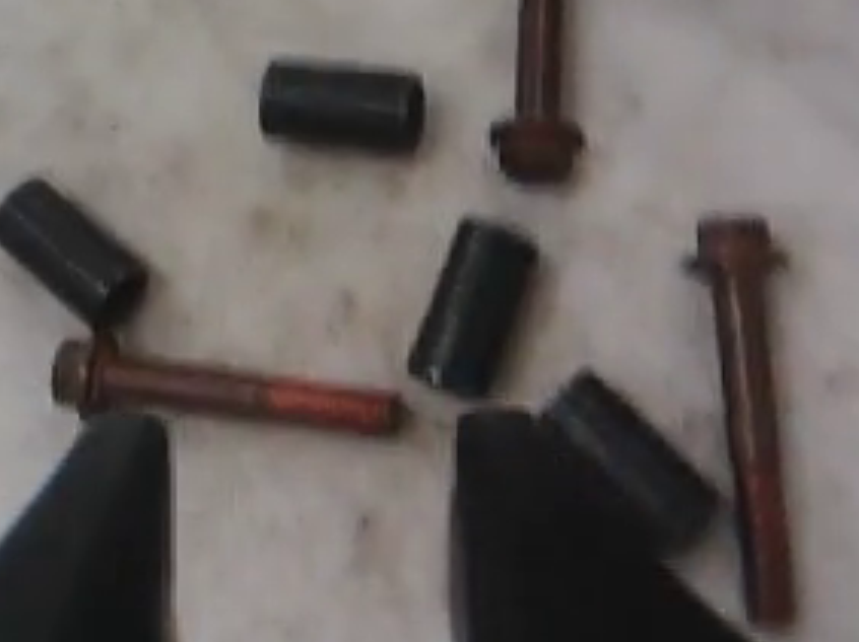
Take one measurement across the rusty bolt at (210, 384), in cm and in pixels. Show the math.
Actual span ≈ 7.4 cm
Edge pixels: (52, 374), (396, 397)
Apparent span = √((396 − 52)² + (397 − 374)²) = 345 px
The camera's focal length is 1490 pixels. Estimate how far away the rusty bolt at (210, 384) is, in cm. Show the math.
Depth = focal length × actual span / apparent span = 1490 × 7.4 / 345 = 32.0 cm
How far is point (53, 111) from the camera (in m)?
0.352
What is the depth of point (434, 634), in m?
0.293
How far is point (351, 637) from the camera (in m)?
0.297
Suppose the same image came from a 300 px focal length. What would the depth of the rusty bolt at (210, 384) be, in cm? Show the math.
Depth = focal length × actual span / apparent span = 300 × 7.4 / 345 = 6.4 cm
